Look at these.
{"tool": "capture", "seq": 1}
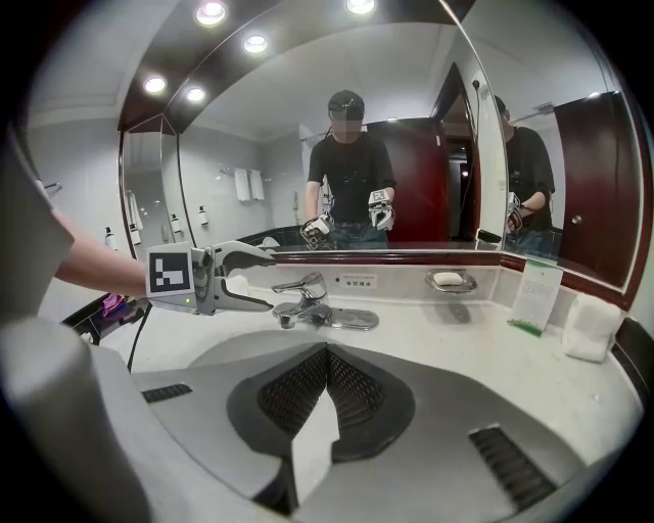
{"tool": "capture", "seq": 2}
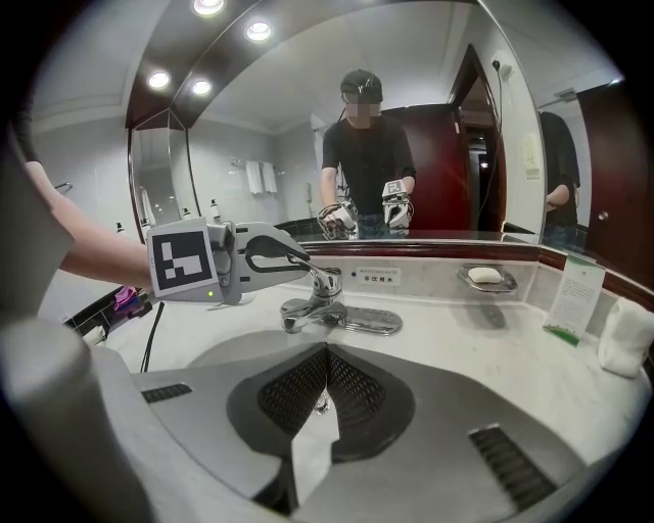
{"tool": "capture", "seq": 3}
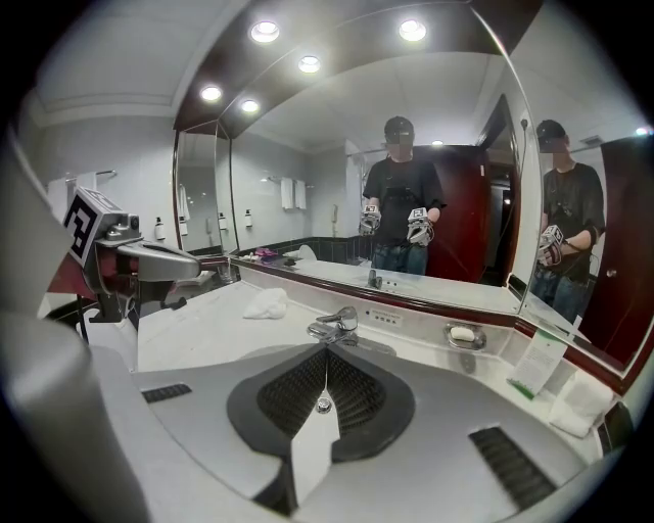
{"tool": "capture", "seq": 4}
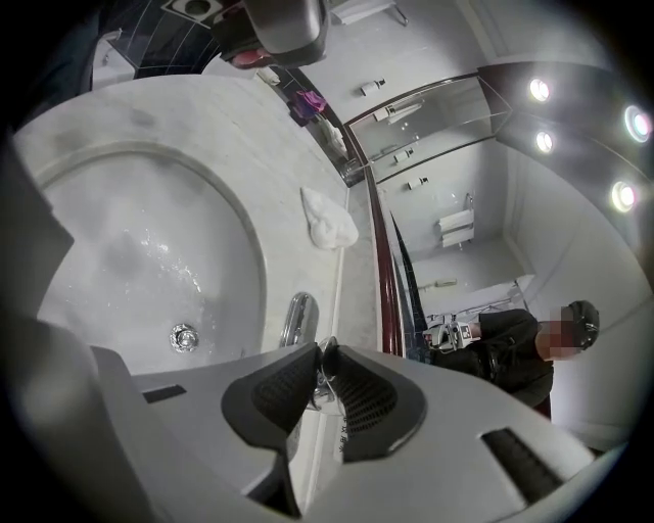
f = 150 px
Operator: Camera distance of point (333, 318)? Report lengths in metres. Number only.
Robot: 0.307
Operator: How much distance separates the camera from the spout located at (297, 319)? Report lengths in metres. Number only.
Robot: 0.227
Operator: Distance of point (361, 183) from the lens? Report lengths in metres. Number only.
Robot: 0.663
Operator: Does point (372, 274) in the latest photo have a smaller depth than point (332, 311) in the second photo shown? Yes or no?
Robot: No
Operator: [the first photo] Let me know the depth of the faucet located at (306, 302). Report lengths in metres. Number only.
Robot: 0.303
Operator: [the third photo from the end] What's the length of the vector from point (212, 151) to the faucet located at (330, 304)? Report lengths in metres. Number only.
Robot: 1.676
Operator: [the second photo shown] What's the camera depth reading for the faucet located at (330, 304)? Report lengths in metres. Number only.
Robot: 0.256
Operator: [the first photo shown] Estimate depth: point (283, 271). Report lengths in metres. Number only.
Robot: 0.464
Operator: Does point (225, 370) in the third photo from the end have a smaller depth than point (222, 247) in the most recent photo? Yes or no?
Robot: No
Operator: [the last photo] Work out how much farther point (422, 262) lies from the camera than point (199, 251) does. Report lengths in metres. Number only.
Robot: 1.514
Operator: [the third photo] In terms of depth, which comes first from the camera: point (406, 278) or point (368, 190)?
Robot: point (406, 278)
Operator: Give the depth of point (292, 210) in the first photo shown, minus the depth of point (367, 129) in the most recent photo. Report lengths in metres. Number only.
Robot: 0.641
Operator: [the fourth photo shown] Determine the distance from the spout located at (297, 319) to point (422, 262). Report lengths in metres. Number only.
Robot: 1.840
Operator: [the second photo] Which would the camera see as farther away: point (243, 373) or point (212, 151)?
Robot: point (212, 151)
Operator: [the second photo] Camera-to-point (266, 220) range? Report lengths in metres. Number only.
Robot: 1.658
